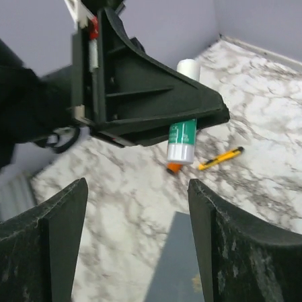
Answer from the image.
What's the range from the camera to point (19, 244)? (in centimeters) 7.1
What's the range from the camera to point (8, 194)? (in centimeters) 73.3
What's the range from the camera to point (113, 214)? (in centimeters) 58.0
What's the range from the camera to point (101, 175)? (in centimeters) 65.6
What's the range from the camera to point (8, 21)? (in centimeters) 54.4
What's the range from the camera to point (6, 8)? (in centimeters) 53.0
